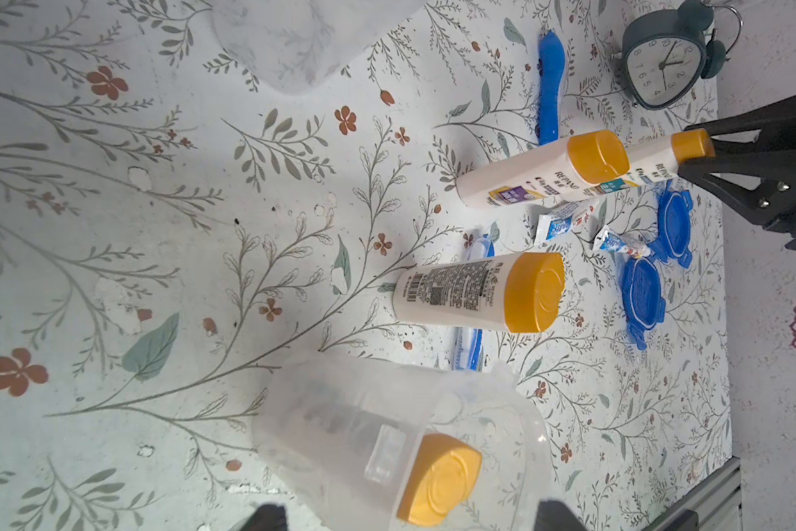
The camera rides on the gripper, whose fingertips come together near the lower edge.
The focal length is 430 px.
(1) In a straight line, how far is the toothbrush located at (468, 343) from the fingertips in m?
Solution: About 0.234 metres
